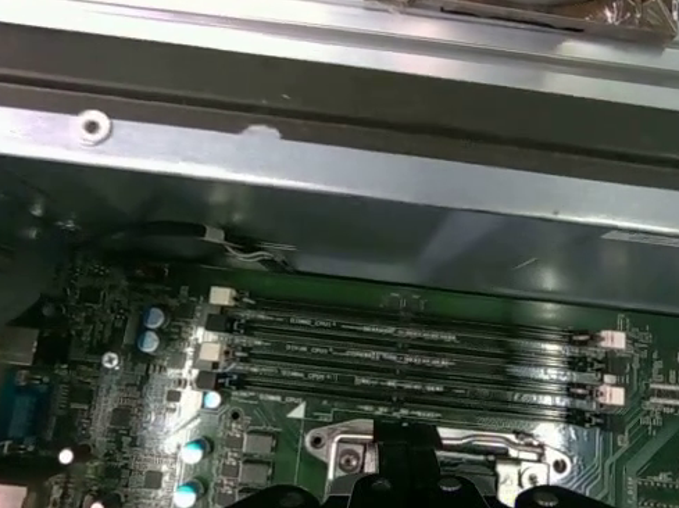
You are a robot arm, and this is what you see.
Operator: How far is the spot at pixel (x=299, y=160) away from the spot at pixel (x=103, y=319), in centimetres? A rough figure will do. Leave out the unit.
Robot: 18
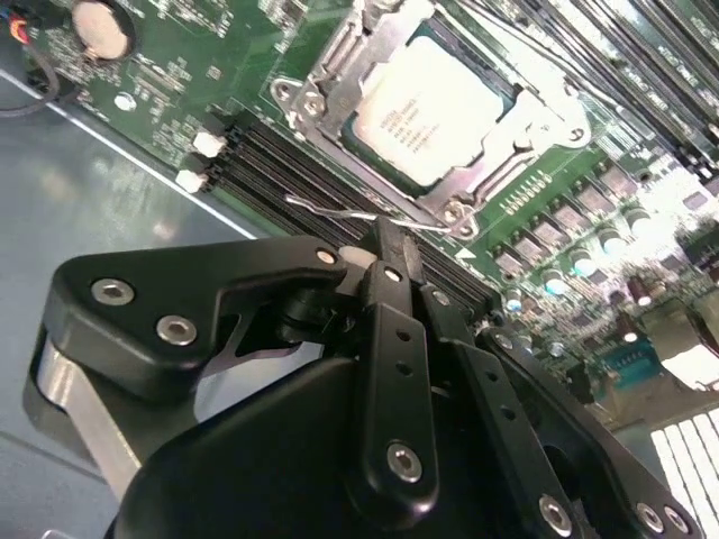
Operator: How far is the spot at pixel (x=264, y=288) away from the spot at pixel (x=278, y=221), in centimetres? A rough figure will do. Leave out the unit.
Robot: 12
